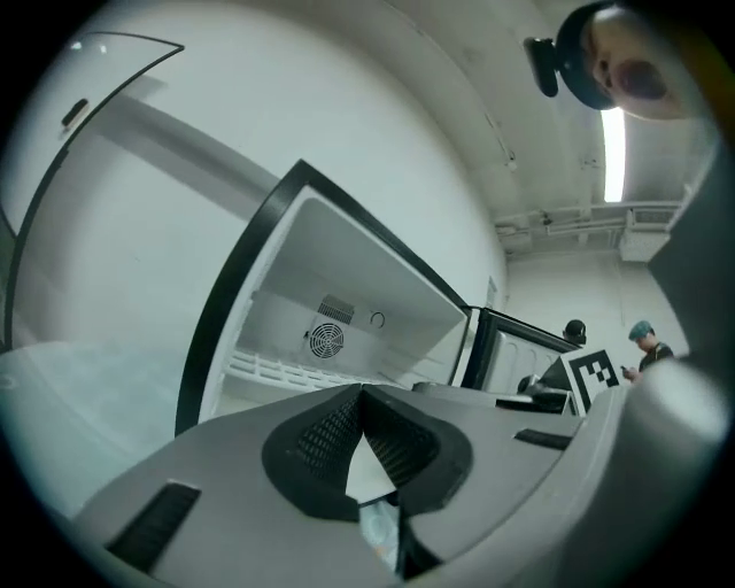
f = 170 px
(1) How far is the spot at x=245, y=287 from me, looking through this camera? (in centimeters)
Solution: 12.6 cm
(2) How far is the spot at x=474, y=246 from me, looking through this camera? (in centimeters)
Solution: 152.8 cm
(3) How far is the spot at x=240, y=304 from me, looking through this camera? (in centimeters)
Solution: 12.4 cm
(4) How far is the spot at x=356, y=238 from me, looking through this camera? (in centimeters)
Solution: 19.8 cm
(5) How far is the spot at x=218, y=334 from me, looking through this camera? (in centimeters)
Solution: 11.2 cm
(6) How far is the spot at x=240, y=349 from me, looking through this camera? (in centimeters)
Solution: 27.6 cm
